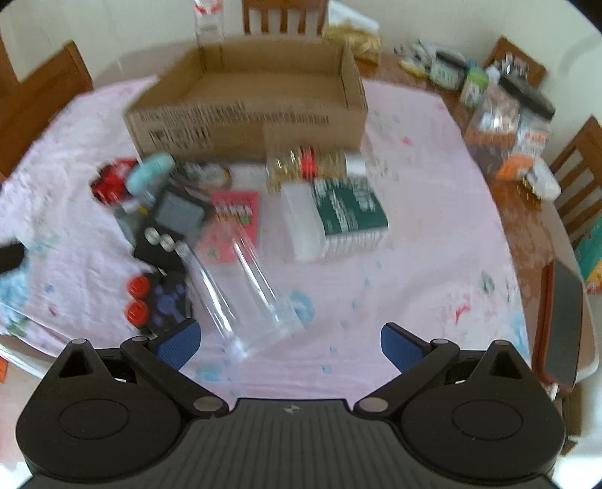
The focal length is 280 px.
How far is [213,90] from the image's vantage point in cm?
35.8

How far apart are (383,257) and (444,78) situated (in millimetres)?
467

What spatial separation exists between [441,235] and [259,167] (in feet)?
0.664

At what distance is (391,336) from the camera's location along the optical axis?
0.390 ft

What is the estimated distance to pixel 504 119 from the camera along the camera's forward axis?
274mm

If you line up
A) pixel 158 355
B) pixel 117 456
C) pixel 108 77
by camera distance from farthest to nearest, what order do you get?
pixel 108 77, pixel 158 355, pixel 117 456

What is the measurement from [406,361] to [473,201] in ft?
0.888

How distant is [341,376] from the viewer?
18.9cm

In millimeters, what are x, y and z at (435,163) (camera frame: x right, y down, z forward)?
(180, -120, 308)

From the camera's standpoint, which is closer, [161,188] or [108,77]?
[161,188]

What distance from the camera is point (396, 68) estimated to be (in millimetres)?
472

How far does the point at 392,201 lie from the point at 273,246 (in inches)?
5.23

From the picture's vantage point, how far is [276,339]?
20.2 centimetres

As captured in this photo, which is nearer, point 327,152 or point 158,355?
point 158,355

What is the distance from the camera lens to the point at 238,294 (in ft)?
0.712

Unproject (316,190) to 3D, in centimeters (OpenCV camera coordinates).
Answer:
(1.9, -5.4, 22.0)

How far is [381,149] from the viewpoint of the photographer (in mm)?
312

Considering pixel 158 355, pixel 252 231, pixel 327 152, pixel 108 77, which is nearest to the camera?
pixel 158 355

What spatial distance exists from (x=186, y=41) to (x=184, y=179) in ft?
1.956

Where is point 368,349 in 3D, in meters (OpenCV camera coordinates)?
(0.057, 0.069, 0.199)

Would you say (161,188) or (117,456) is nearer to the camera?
(117,456)

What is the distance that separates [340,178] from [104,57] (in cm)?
167.6

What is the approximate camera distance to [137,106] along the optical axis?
24.1 centimetres
